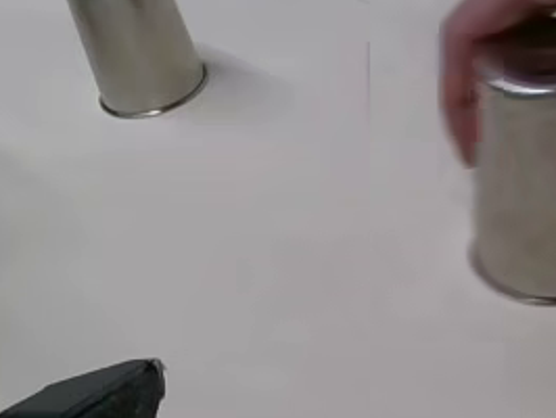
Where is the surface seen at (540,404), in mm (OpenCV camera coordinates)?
(80, 59, 239)

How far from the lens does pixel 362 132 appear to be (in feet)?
1.218

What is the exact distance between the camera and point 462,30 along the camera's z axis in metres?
0.259

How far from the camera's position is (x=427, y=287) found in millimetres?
288

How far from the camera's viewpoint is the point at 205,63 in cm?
45.3

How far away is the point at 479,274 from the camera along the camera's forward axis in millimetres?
286

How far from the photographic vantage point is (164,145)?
15.75 inches

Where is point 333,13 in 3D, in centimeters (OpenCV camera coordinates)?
(3.1, -10.5, 46.3)

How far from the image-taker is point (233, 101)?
1.369ft

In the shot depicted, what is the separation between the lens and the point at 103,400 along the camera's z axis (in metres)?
0.084

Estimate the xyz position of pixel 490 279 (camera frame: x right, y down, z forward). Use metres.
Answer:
(0.074, 0.024, 0.283)

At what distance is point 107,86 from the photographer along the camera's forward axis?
0.423 m
